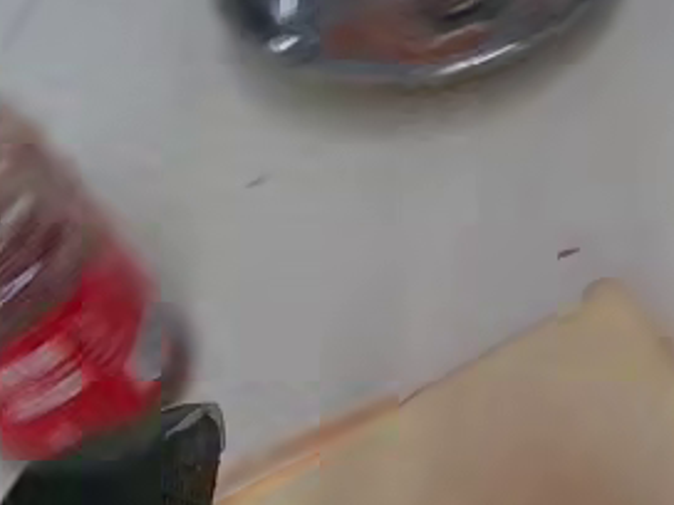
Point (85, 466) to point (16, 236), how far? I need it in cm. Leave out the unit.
13.9
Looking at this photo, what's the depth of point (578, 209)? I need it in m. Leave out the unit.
0.259
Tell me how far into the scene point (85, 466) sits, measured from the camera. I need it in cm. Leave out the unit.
7.8
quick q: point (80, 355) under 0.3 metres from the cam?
yes
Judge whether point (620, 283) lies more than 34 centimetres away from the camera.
no
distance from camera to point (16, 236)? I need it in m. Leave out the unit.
0.208
